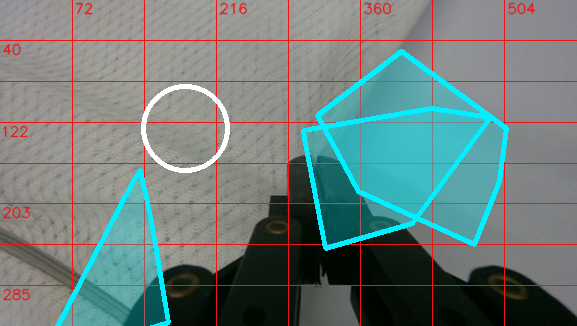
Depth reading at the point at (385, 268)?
That's 6 cm.

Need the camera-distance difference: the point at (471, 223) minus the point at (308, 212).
Around 6 cm, I think.

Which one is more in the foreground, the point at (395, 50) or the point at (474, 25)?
The closer one is the point at (395, 50).

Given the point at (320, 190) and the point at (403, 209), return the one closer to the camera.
The point at (320, 190), it seems.

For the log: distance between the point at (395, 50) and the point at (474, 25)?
~6 cm

